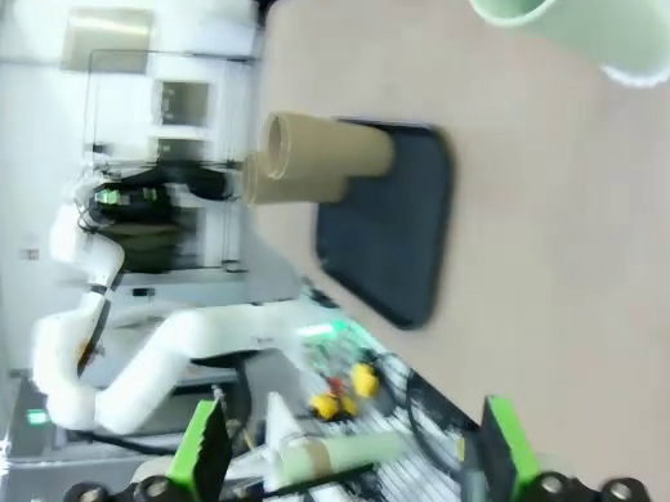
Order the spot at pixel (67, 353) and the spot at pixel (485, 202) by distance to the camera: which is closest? spot at pixel (485, 202)
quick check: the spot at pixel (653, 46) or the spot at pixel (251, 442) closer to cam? spot at pixel (653, 46)
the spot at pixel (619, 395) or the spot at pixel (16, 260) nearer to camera spot at pixel (619, 395)
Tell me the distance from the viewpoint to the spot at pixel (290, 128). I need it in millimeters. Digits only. 544
